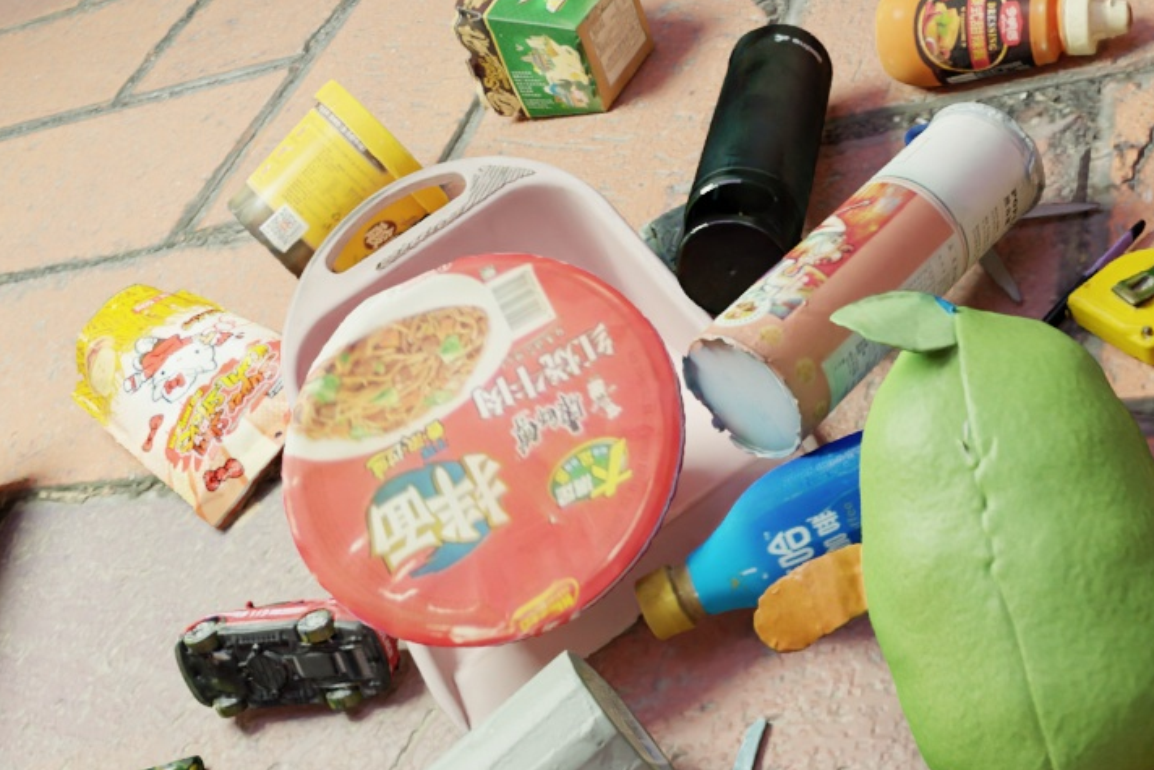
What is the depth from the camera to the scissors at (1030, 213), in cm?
82.7
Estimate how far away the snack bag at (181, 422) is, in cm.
97.9
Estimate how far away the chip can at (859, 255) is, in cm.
72.2
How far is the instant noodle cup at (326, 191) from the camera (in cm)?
103.9
